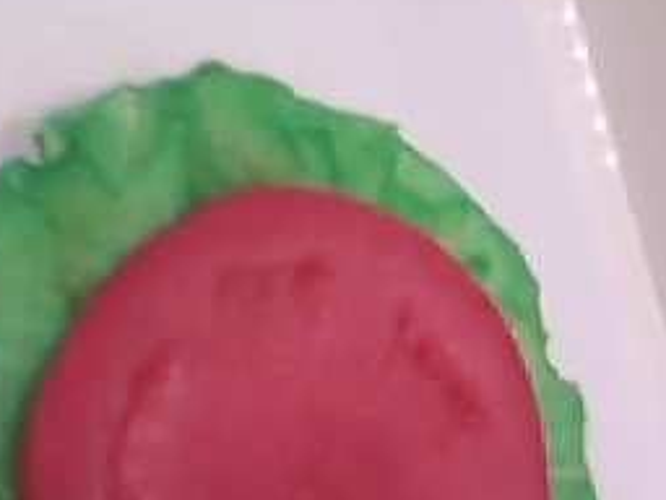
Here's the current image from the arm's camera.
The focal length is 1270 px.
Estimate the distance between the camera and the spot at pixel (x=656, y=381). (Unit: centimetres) 25.7
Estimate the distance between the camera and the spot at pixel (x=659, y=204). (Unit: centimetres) 25.1
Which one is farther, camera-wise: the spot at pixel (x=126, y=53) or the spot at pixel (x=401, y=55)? spot at pixel (x=401, y=55)
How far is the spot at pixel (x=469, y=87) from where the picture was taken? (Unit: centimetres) 22.8
